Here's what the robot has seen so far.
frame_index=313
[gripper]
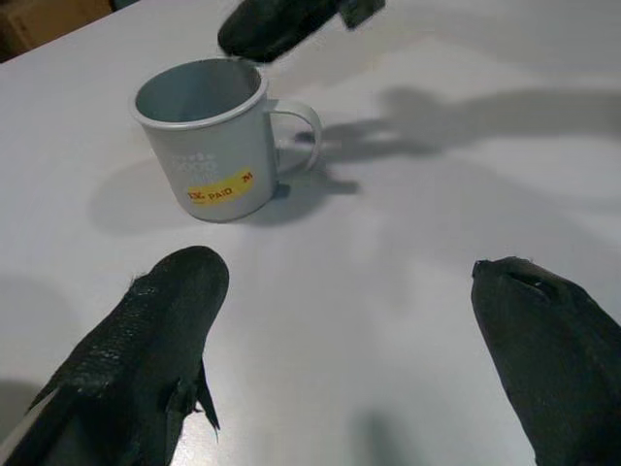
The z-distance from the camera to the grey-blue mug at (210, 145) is eight inches.
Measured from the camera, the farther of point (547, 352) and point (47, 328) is point (47, 328).
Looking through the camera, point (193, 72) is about ten inches away.
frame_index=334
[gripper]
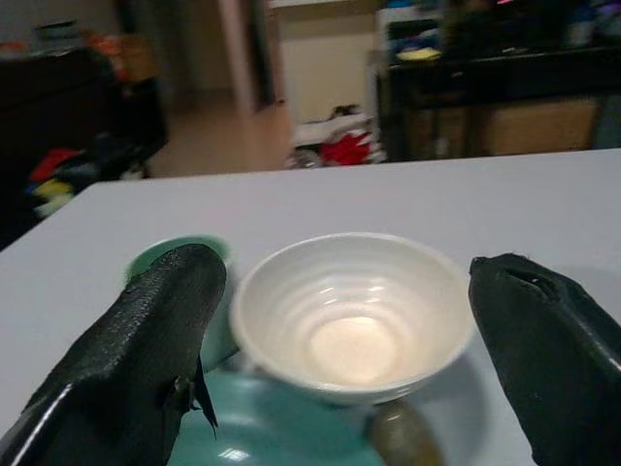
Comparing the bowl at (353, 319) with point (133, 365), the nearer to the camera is point (133, 365).
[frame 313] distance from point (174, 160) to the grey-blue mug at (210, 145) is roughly one inch
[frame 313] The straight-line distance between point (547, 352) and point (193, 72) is ten inches.
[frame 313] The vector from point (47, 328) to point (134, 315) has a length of eight inches.
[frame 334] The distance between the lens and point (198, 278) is three inches.
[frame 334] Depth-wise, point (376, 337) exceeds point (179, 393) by nine inches.
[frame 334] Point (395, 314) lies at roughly twelve inches from the camera.
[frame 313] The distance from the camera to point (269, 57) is nine inches.
